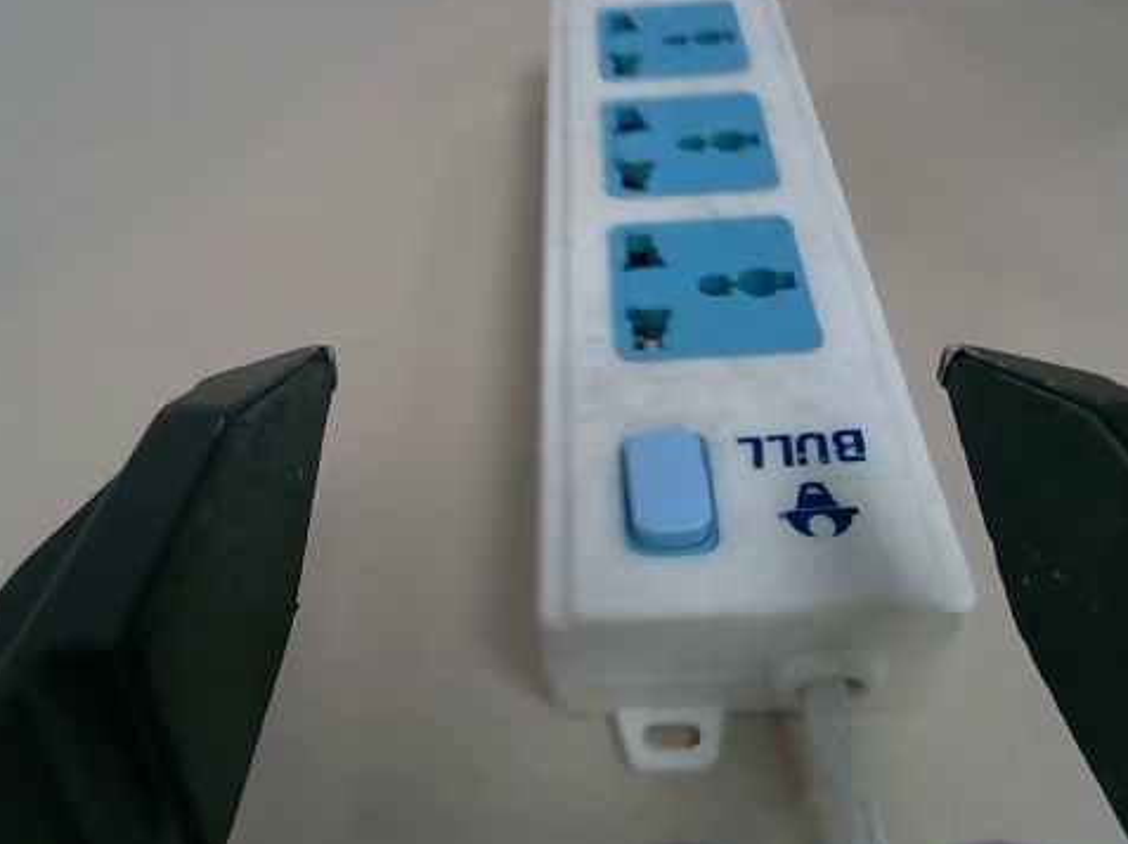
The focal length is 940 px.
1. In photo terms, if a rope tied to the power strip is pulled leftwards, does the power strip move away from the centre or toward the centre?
toward the centre
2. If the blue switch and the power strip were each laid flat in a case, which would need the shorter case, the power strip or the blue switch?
the blue switch
